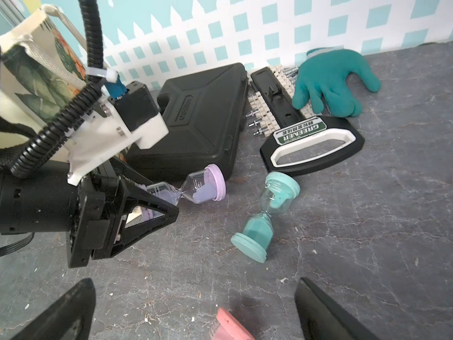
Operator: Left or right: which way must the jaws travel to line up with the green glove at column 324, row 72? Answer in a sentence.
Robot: To bring the tool in line with the green glove at column 324, row 72, nudge it right.
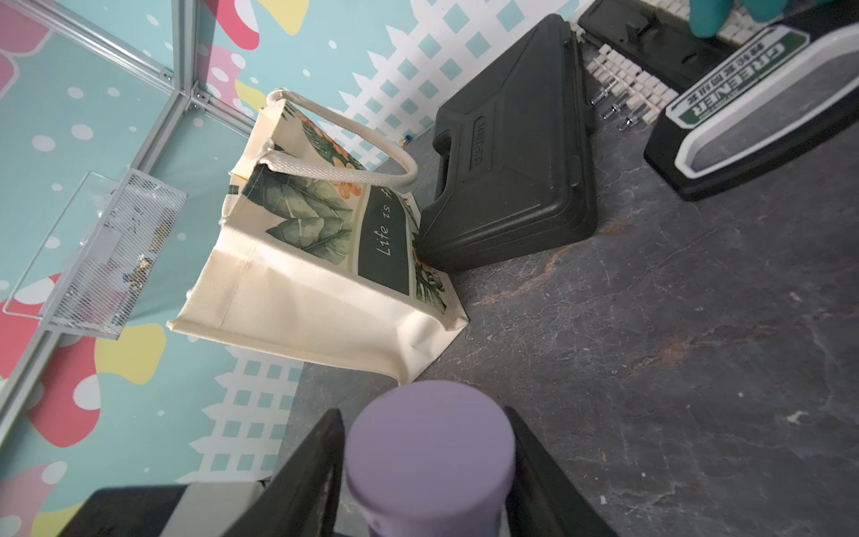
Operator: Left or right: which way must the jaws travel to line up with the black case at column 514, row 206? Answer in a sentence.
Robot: To bring the tool in line with the black case at column 514, row 206, nudge it right.
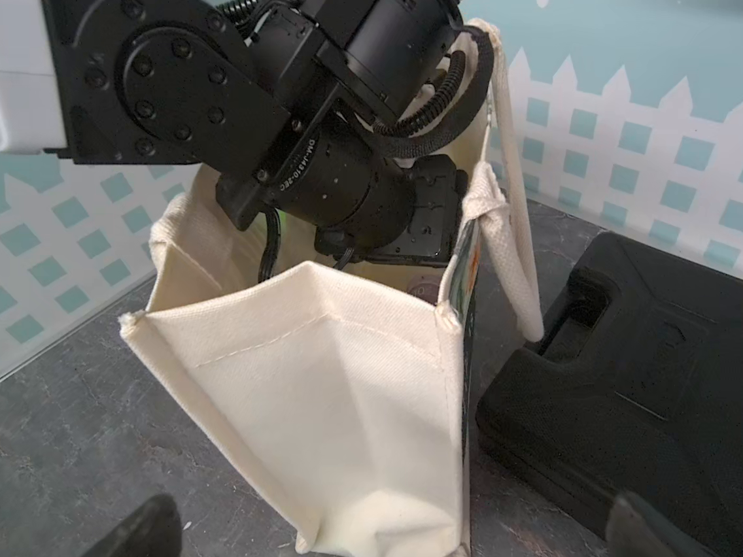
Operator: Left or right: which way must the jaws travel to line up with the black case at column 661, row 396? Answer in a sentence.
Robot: To bring the tool in line with the black case at column 661, row 396, nudge it right.
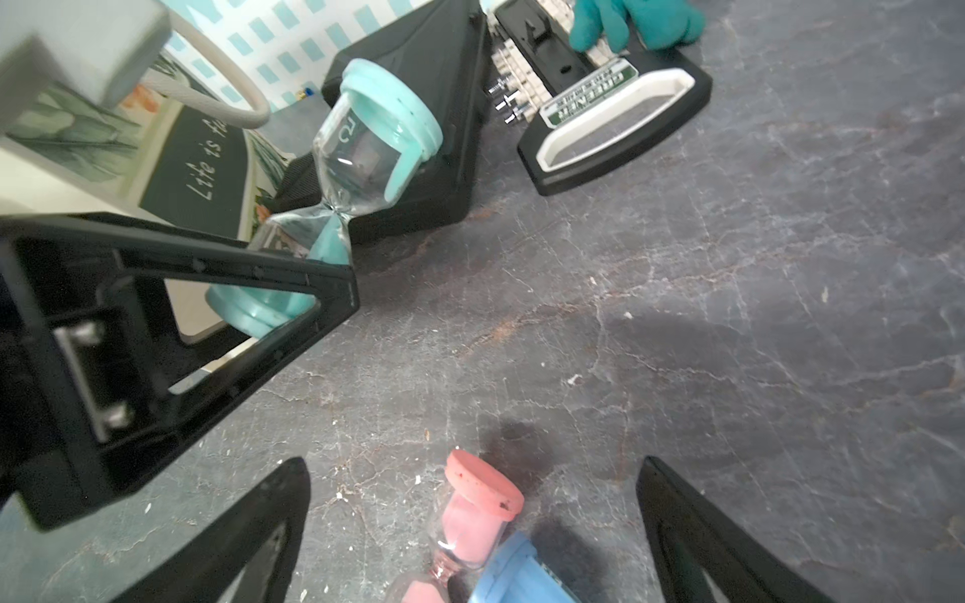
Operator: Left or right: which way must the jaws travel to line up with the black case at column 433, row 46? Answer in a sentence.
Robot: To bring the tool in line with the black case at column 433, row 46, nudge it left.
